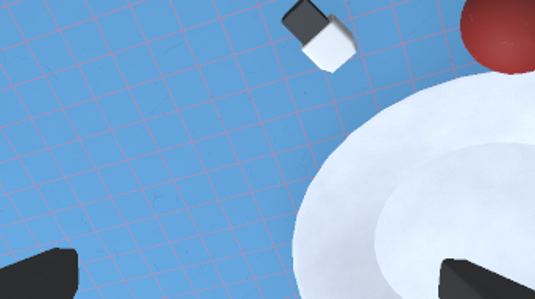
Input: Determine whether the ball at column 517, row 22 or the plate at column 510, row 206 is closer to the gripper's fingertip.
A: the plate
B: the ball
Output: B
Input: What is the forward (approach-axis) distance from the jaw tips to the plug at column 320, row 35?
A: 9 centimetres
B: 15 centimetres
Output: B
Input: Verify: TCP axis passes within 3 centimetres of the plug at column 320, row 35.
A: No
B: Yes
Output: A
Input: How far left or right of the fingertips is the point at column 38, row 161?
A: right 14 centimetres
B: left 14 centimetres
Output: B
Input: how far in front of the tool tip is the point at column 38, row 161, along the approach
A: 20 centimetres
B: 90 centimetres
C: 43 centimetres
Output: A
